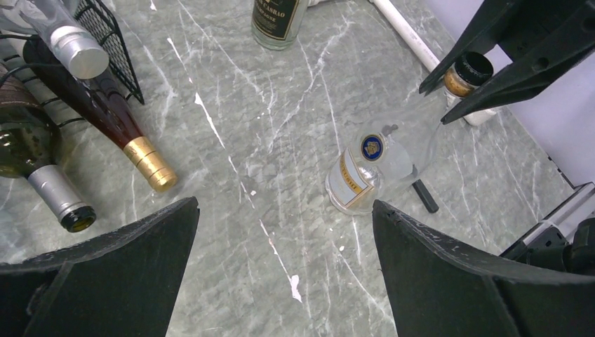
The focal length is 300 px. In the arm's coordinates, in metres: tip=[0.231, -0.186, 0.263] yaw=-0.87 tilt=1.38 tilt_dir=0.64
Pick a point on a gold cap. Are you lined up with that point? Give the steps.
Gold cap: at (158, 172)
Going straight down, the gripper lands at: (231, 277)
Gap right in the picture ≈ -0.099 m
Gap up in the picture ≈ 0.100 m
Picture right, in the arm's axes = (cos(yaw), sin(yaw)) = (cos(-0.87), sin(-0.87)) = (0.645, -0.764)
Picture up, in the arm's axes = (-sin(yaw), cos(yaw)) = (0.764, 0.645)
Move = gap right * picture right + gap up * picture up = -0.099 * (0.645, -0.764) + 0.100 * (0.764, 0.645) = (0.013, 0.140) m
Target = tip + move = (0.231, -0.186) + (0.013, 0.140) = (0.244, -0.046) m
Distance to move = sqrt(0.013^2 + 0.140^2) = 0.141 m
Lined up (within 0.02 m)? 0.141 >= 0.02, so no
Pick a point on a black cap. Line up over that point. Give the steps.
Black cap: at (473, 68)
Going straight down, the gripper lands at: (231, 277)
Gap right in the picture ≈ 0.145 m
Gap up in the picture ≈ 0.127 m
Picture right, in the arm's axes = (cos(yaw), sin(yaw)) = (cos(-0.87), sin(-0.87)) = (0.645, -0.764)
Picture up, in the arm's axes = (-sin(yaw), cos(yaw)) = (0.764, 0.645)
Move = gap right * picture right + gap up * picture up = 0.145 * (0.645, -0.764) + 0.127 * (0.764, 0.645) = (0.191, -0.029) m
Target = tip + move = (0.231, -0.186) + (0.191, -0.029) = (0.422, -0.215) m
Distance to move = sqrt(0.191^2 + (-0.029)^2) = 0.193 m
Lined up to begin with (within 0.02 m)? 0.193 >= 0.02, so no
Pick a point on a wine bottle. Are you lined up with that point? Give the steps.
Wine bottle: at (29, 133)
Going straight down, the gripper lands at: (231, 277)
Gap right in the picture ≈ -0.222 m
Gap up in the picture ≈ 0.118 m
Picture right, in the arm's axes = (cos(yaw), sin(yaw)) = (cos(-0.87), sin(-0.87)) = (0.645, -0.764)
Picture up, in the arm's axes = (-sin(yaw), cos(yaw)) = (0.764, 0.645)
Move = gap right * picture right + gap up * picture up = -0.222 * (0.645, -0.764) + 0.118 * (0.764, 0.645) = (-0.053, 0.246) m
Target = tip + move = (0.231, -0.186) + (-0.053, 0.246) = (0.178, 0.060) m
Distance to move = sqrt((-0.053)^2 + 0.246^2) = 0.252 m
Lined up (within 0.02 m)? 0.252 >= 0.02, so no
